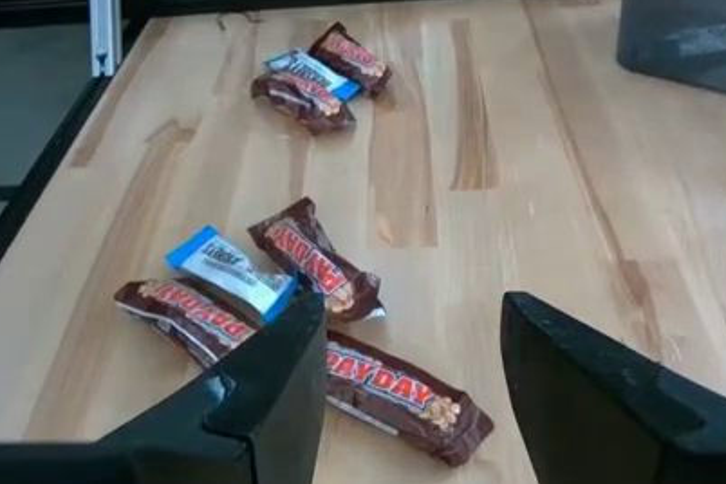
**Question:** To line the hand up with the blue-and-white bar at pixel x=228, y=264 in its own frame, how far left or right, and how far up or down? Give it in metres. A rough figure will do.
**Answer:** left by 0.09 m, down by 0.08 m

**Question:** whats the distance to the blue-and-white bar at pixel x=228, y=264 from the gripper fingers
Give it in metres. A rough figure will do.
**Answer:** roughly 0.23 m

